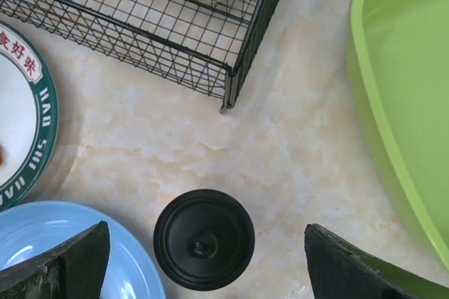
<question>Were the photo reflected across its vertical midline, where would the blue plate @ 35,225 end up, right or left?
A: left B: right</question>
<answer>B</answer>
<question>Which half of the photo could be discarded by mistake without losing the part of the blue plate @ 35,225, left or right?
A: left B: right</question>
<answer>B</answer>
